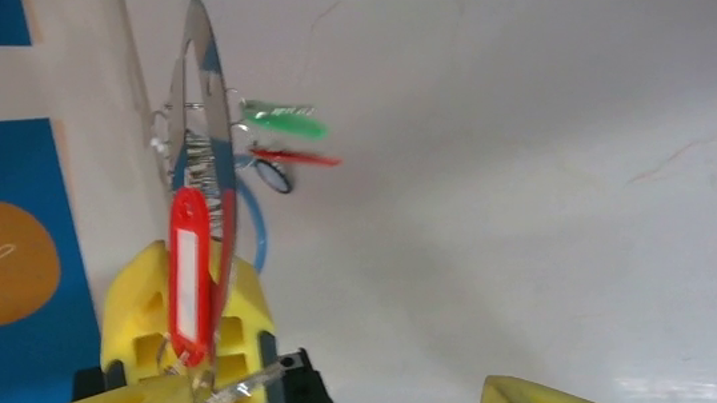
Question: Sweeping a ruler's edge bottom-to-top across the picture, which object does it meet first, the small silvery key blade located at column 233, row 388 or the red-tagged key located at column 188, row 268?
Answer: The small silvery key blade

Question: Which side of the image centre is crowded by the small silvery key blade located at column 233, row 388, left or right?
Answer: Left

